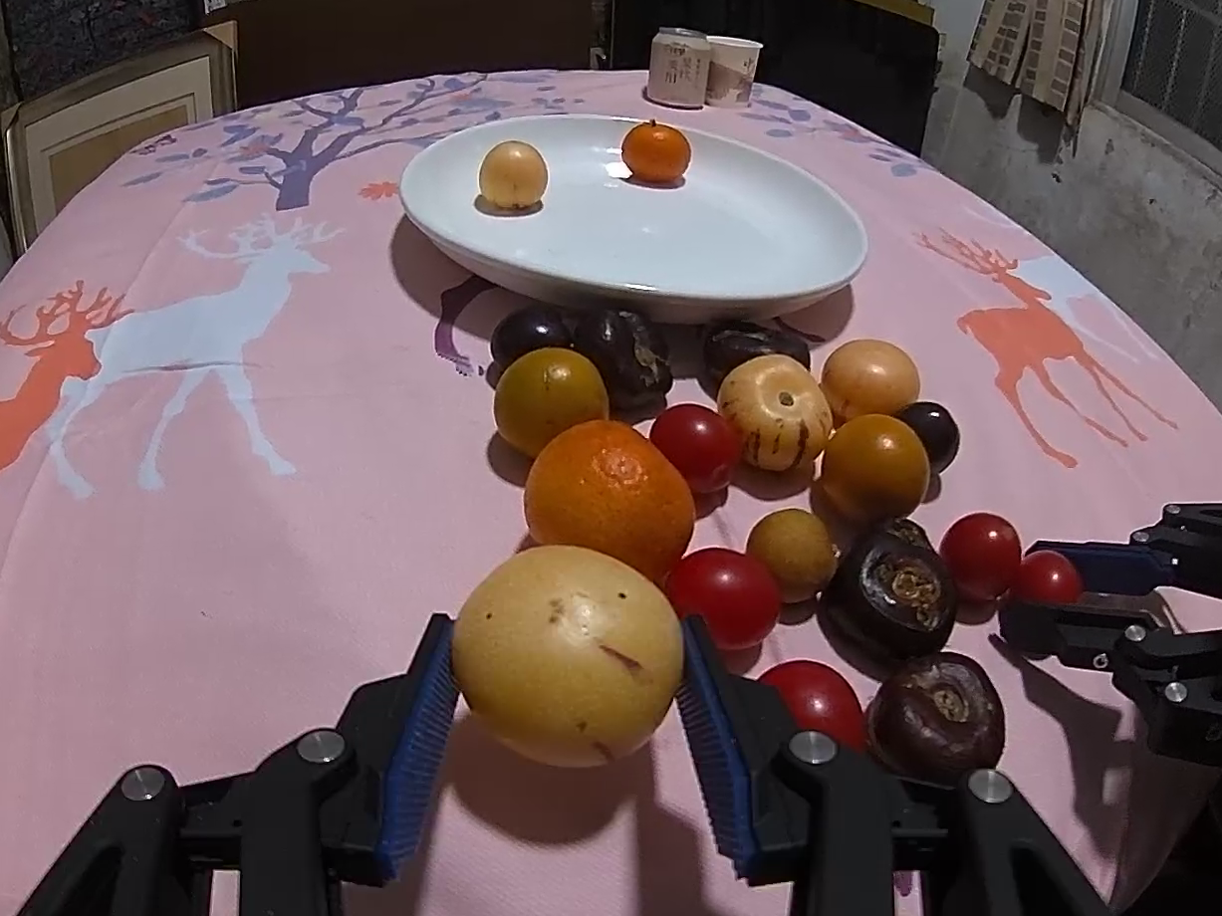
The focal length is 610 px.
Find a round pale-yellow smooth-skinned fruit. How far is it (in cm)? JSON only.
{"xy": [565, 640], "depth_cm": 9.8}
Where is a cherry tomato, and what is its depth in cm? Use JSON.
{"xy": [720, 586], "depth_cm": 15.0}
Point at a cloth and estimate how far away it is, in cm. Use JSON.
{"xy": [183, 546], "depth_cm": 16.8}
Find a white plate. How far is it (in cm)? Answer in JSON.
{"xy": [753, 236], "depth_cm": 33.0}
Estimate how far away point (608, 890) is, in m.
0.114
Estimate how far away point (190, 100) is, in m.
0.973
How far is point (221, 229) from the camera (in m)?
0.324
